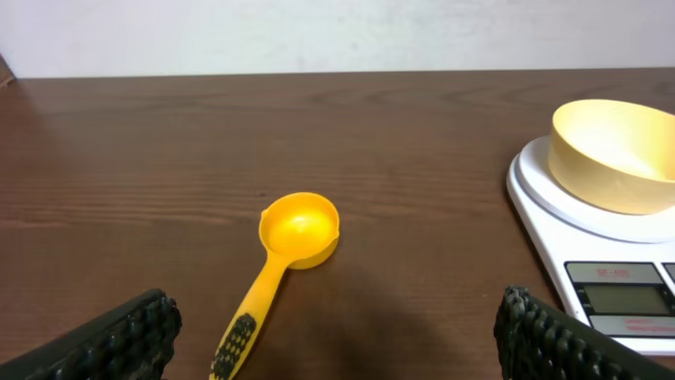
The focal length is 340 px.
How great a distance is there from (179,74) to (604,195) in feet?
1.996

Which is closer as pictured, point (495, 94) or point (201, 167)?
point (201, 167)

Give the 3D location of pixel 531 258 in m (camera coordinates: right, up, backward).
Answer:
(0.158, -0.057, -0.283)

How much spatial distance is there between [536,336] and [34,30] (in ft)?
2.460

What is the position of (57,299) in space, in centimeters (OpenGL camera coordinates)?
(-21.5, -8.3, -25.7)

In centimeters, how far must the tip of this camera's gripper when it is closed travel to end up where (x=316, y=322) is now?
16.0

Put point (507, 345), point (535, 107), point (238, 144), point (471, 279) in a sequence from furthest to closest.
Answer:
point (535, 107)
point (238, 144)
point (471, 279)
point (507, 345)

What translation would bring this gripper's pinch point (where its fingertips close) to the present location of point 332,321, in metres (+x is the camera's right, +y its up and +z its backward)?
(-0.005, -0.059, -0.148)

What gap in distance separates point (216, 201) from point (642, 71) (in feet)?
2.351

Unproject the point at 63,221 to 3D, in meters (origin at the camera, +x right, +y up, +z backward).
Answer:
(-0.262, -0.029, -0.321)

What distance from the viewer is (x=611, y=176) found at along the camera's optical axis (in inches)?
9.69

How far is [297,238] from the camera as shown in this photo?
0.294 meters

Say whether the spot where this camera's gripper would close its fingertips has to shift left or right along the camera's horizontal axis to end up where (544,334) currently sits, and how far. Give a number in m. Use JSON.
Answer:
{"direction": "right", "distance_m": 0.046}

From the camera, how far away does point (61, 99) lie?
1.698ft

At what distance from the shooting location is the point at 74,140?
1.404 ft

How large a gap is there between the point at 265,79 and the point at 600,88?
53.3 centimetres

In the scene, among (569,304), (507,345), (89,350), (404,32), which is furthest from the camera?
(404,32)

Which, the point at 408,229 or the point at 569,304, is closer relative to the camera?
the point at 569,304

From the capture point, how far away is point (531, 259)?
11.11 inches

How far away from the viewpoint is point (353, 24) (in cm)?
53.5

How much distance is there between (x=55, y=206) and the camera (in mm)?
336

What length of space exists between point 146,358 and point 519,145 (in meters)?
0.430

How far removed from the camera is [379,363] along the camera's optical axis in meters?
0.220

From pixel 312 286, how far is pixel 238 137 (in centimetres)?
23.9

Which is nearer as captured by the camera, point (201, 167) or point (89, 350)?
point (89, 350)

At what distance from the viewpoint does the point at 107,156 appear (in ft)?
1.314

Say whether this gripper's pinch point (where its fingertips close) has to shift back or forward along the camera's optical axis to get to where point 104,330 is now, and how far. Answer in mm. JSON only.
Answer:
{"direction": "back", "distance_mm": 29}
